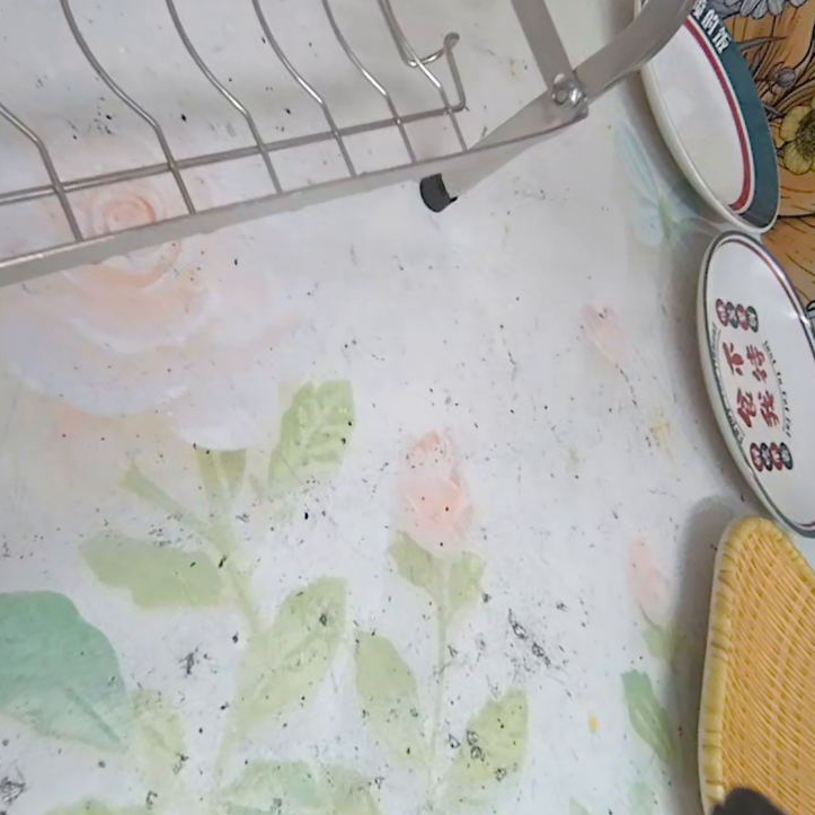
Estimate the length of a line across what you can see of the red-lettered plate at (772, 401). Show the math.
Physical span ≈ 20.1 cm
Edges: (730, 232), (805, 533)
Span in the image = sqrt((805 - 730)^2 + (533 - 232)^2) = 310 px
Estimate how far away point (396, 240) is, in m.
0.331
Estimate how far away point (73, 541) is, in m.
0.214
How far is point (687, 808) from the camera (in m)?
0.374
